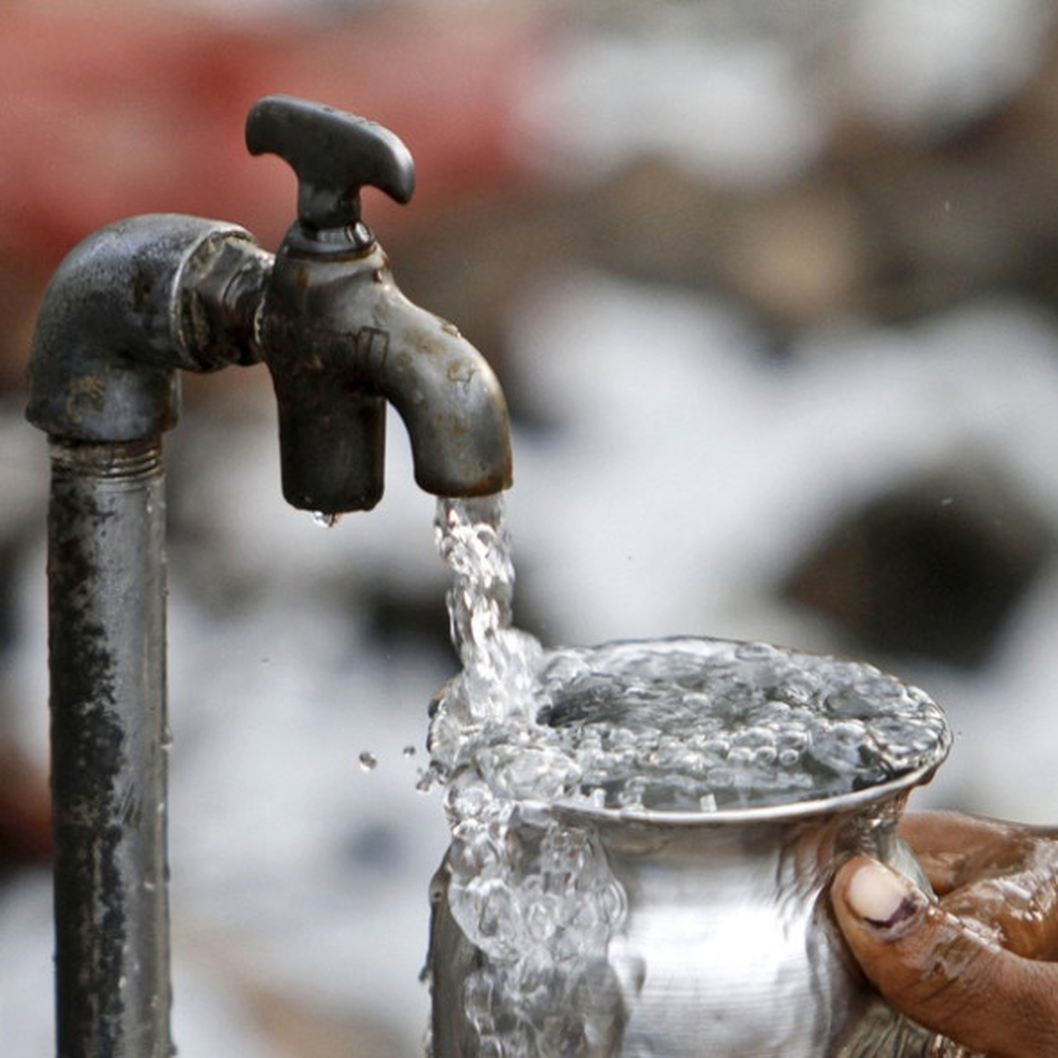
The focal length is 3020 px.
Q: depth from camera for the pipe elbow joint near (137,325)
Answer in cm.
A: 55.6
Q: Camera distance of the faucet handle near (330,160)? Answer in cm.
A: 52.6
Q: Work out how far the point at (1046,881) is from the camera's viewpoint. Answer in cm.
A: 64.9
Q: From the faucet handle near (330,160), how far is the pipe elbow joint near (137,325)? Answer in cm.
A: 5.5
